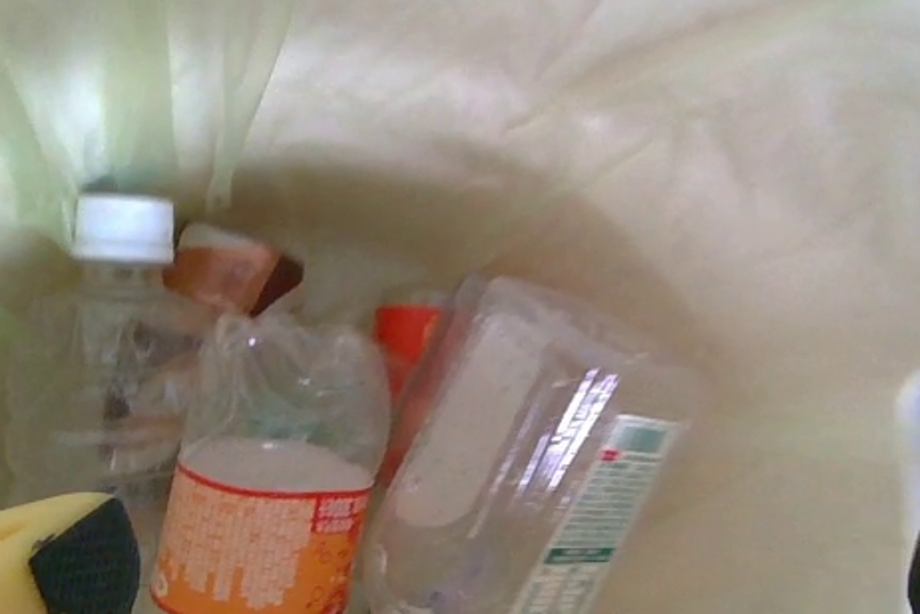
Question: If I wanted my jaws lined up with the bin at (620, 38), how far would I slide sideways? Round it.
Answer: 2 centimetres right or so.

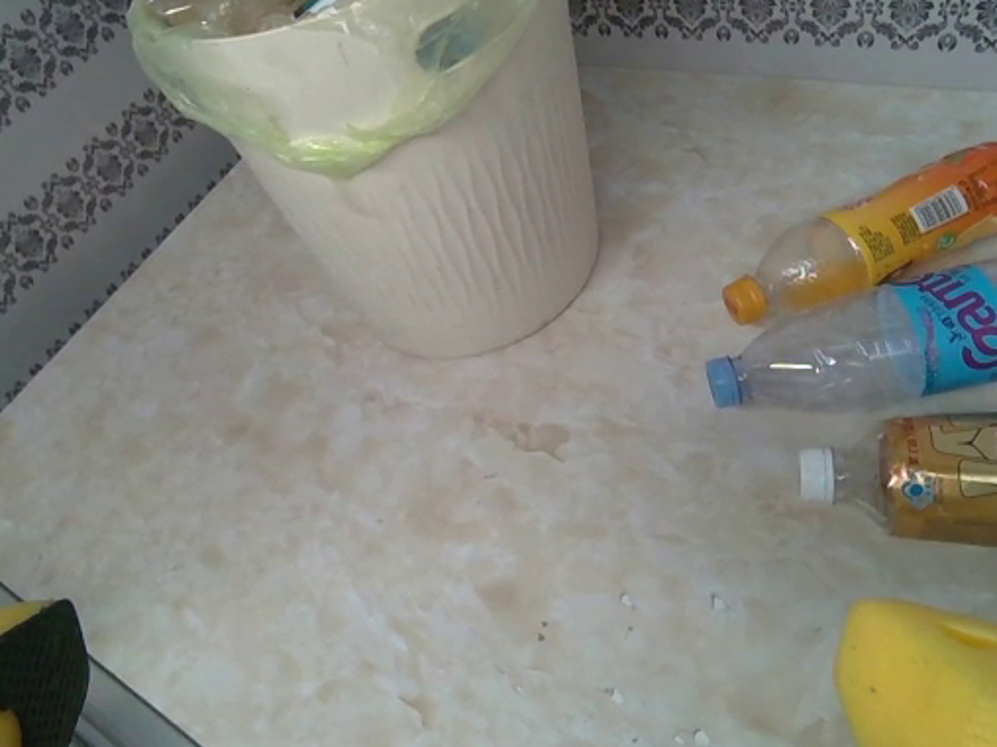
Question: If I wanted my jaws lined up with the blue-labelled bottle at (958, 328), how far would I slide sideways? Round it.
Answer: 28 centimetres right or so.

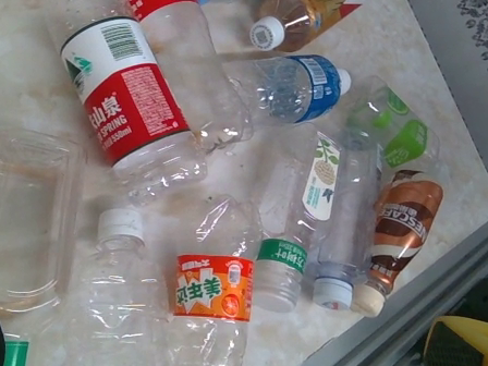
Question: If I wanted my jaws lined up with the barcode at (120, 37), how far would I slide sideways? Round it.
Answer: 6 centimetres left or so.

